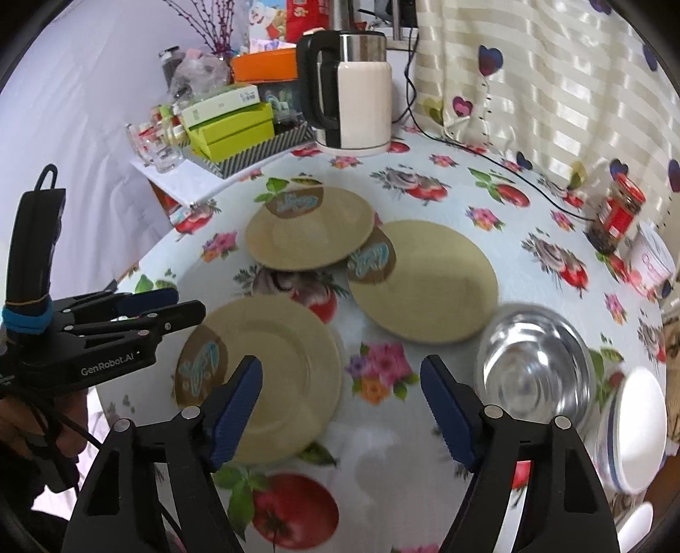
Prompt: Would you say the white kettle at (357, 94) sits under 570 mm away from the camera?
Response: Yes

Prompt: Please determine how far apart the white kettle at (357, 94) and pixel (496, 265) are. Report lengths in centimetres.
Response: ~32.9 cm

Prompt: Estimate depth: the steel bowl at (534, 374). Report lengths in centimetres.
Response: ~18.1 cm

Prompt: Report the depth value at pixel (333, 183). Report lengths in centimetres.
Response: ~36.9 cm

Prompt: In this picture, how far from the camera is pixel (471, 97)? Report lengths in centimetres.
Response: ~37.6 cm

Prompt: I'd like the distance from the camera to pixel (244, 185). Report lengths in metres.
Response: ~0.386 m

